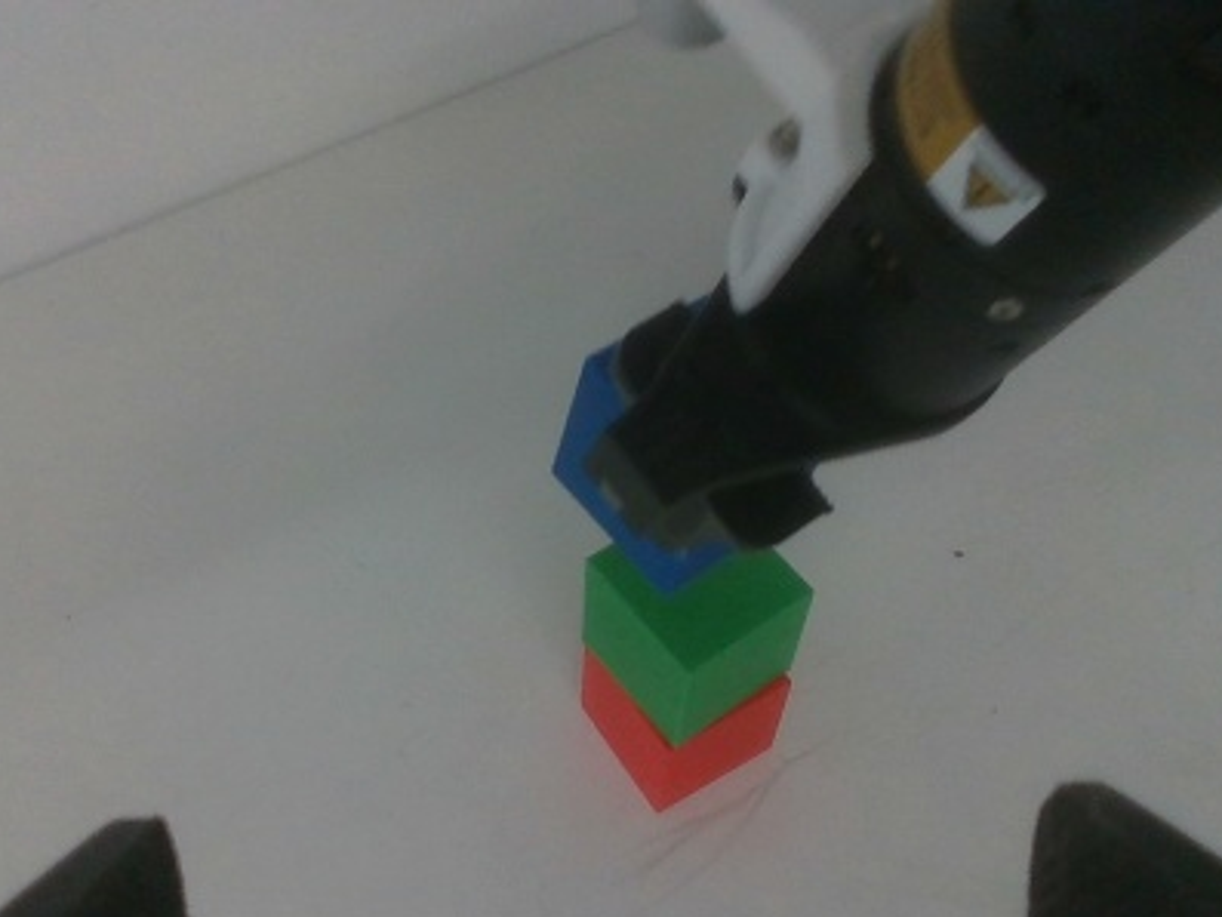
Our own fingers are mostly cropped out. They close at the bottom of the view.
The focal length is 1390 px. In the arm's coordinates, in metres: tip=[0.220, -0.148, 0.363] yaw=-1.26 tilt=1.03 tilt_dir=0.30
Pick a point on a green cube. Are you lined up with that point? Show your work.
Green cube: at (691, 616)
Spot straight below the gripper: below the image
Error right in the image ~ 0.032 m
Error up in the image ~ 0.182 m
Image right, in the arm's axes = (cos(yaw), sin(yaw)) = (cos(-1.26), sin(-1.26)) = (0.306, -0.952)
Image up, in the arm's axes = (-sin(yaw), cos(yaw)) = (0.952, 0.306)
Move = error right * image right + error up * image up = 0.032 * (0.306, -0.952) + 0.182 * (0.952, 0.306) = (0.183, 0.025) m
Target = tip + move = (0.220, -0.148) + (0.183, 0.025) = (0.403, -0.123) m
Length of the move = sqrt(0.183**2 + 0.025**2) = 0.185 m
Lined up (within 0.02 m)? 0.185 >= 0.02, so no
